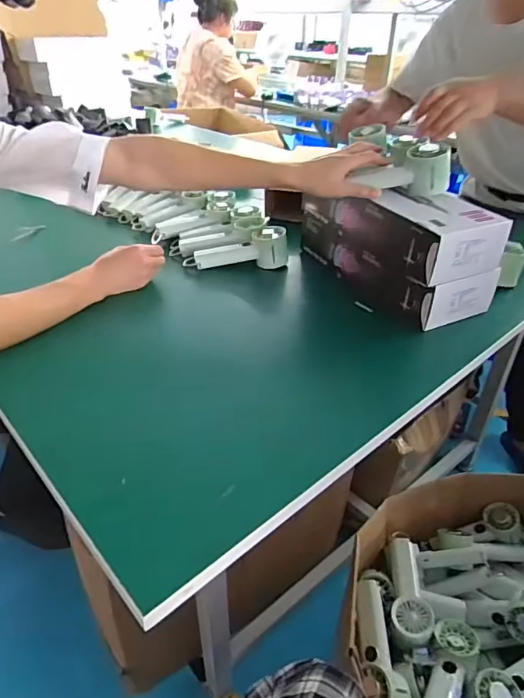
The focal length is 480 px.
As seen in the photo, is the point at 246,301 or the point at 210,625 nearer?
the point at 210,625

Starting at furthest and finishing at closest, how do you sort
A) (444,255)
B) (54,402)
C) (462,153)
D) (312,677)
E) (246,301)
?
(462,153)
(246,301)
(54,402)
(444,255)
(312,677)

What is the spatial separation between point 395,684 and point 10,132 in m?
0.959

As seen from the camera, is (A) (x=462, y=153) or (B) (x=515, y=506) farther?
(A) (x=462, y=153)

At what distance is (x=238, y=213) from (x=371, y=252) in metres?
0.325

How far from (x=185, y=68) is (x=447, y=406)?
2217 mm

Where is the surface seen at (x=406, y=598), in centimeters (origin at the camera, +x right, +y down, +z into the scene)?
(23.8, 41.0, 79.4)

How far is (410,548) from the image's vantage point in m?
0.863

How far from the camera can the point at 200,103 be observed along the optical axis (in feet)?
8.281

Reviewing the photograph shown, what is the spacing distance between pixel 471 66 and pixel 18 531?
1.509m

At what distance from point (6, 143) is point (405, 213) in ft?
1.906

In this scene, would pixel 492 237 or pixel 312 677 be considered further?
pixel 492 237

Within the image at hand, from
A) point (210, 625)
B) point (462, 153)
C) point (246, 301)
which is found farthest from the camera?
point (462, 153)

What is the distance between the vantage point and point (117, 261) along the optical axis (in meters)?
0.803

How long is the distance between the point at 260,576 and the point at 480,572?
42.0 cm

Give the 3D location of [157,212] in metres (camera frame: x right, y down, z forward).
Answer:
(-0.233, -0.304, 1.075)

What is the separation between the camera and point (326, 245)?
899 mm

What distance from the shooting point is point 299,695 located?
1.747 feet

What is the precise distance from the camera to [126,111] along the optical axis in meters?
1.953

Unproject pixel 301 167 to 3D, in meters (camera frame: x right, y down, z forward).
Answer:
(0.058, -0.269, 0.716)

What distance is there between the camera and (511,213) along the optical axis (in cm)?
116.4

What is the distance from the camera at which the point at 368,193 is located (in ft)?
2.379

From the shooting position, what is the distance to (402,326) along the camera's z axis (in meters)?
0.756
